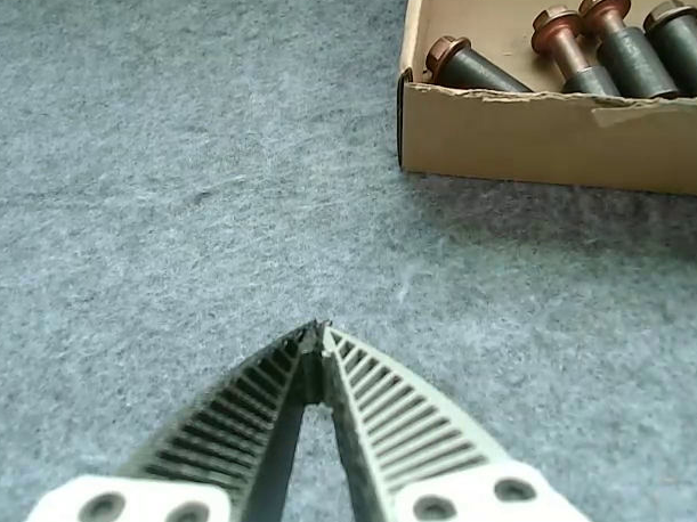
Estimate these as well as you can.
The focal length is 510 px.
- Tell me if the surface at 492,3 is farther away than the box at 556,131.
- yes
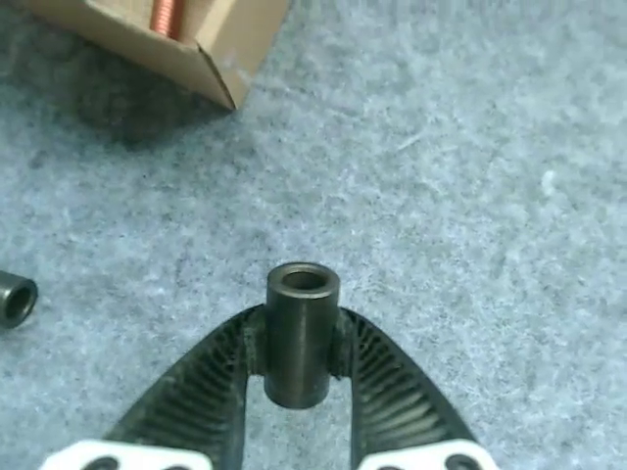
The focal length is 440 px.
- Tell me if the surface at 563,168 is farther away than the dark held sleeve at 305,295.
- yes
